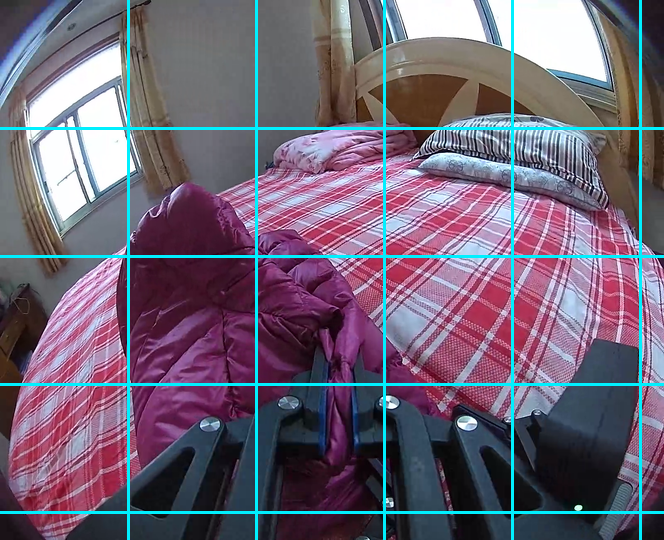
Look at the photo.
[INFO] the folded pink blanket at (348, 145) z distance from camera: 859 mm
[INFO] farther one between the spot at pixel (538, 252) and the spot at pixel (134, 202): The spot at pixel (134, 202)
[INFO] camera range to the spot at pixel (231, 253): 163 mm
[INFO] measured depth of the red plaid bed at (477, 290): 259 mm
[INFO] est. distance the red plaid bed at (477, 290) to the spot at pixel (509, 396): 132 mm
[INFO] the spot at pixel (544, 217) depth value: 346 mm
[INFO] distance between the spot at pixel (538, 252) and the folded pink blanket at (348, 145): 789 mm
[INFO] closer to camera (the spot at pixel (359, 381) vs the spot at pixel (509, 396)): The spot at pixel (359, 381)
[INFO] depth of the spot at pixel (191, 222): 158 mm
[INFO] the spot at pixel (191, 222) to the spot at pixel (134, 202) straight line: 2013 mm
